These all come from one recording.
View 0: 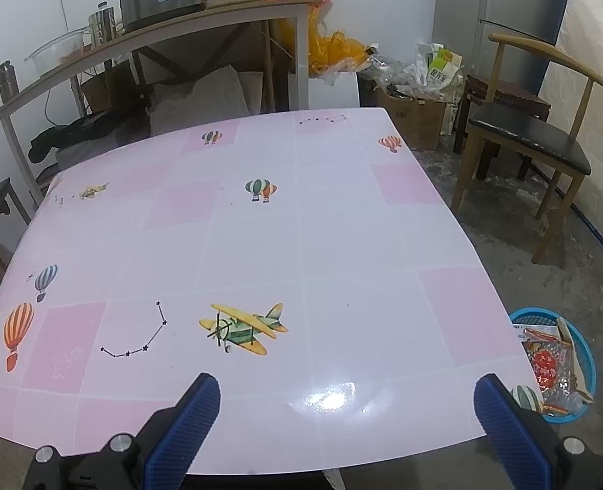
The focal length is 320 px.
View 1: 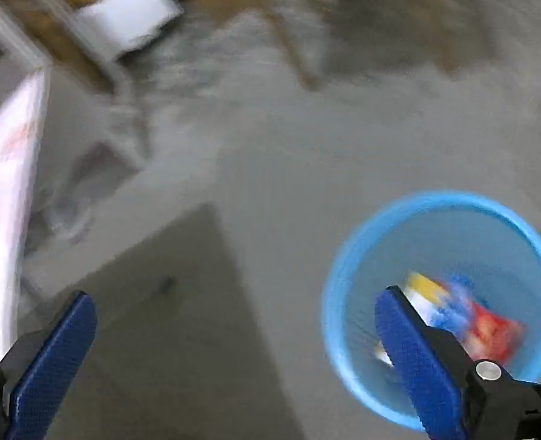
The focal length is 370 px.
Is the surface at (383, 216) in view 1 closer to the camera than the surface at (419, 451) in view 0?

no

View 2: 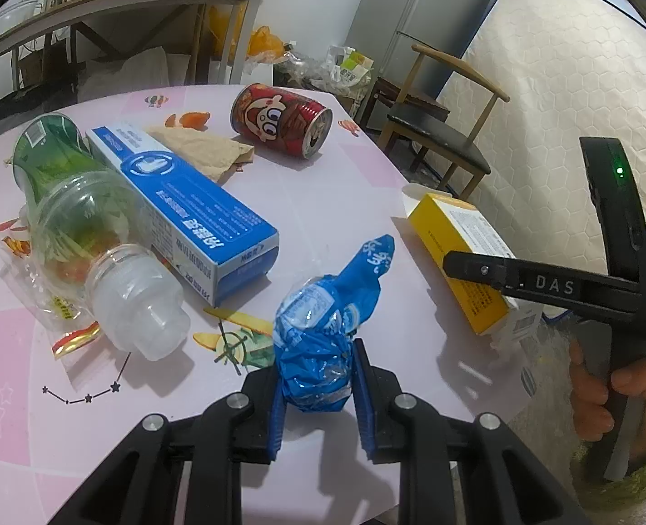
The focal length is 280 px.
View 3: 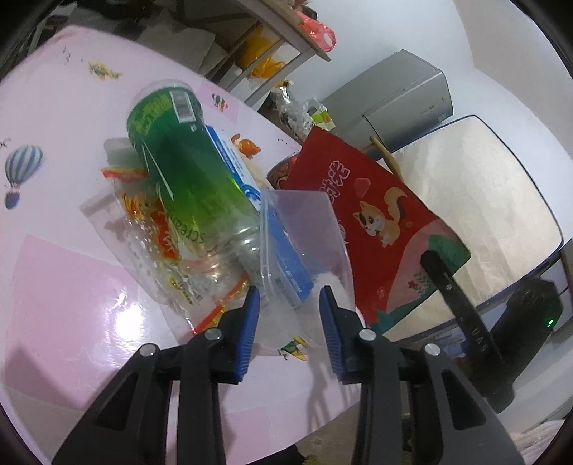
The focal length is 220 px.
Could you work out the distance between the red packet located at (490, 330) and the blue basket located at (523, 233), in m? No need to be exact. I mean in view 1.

roughly 0.14 m

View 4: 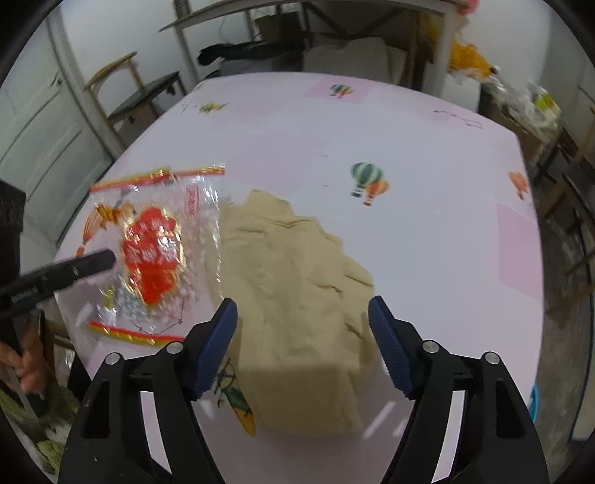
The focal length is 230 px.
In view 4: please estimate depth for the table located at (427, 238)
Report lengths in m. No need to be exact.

roughly 0.15 m

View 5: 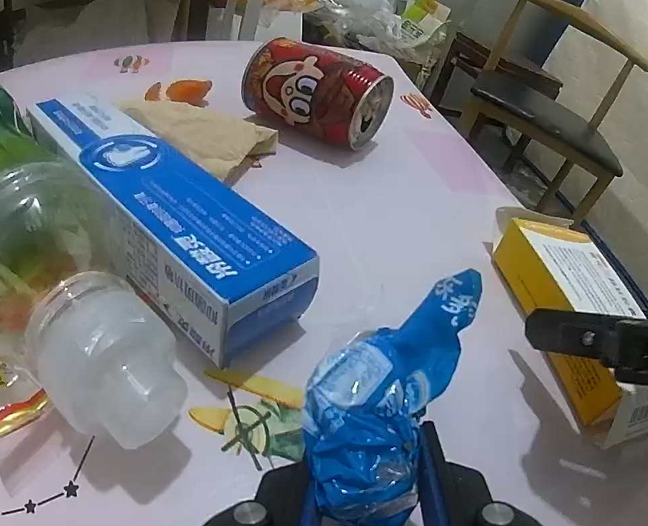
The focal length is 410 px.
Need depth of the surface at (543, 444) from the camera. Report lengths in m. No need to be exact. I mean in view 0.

roughly 0.05 m

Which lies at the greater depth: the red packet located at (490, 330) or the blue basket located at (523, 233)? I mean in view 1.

the red packet

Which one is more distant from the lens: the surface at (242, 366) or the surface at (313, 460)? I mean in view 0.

the surface at (242, 366)

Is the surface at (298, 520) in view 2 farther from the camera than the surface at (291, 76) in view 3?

no

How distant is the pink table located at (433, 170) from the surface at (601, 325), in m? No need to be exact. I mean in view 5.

roughly 0.20 m

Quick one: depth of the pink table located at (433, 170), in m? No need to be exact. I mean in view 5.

roughly 0.30 m

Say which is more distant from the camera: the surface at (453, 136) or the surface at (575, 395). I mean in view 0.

the surface at (453, 136)

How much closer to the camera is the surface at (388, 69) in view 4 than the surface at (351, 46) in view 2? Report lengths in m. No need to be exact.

0.69 m

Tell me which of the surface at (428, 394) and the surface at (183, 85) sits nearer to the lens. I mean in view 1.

the surface at (428, 394)

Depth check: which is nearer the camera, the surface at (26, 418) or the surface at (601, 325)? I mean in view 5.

the surface at (26, 418)

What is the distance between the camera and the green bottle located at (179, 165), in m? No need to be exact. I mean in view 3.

roughly 0.13 m

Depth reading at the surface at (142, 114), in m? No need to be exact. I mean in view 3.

roughly 0.12 m

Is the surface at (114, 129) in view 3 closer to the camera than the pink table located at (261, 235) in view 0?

yes

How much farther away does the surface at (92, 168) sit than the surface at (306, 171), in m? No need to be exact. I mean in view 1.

roughly 0.39 m

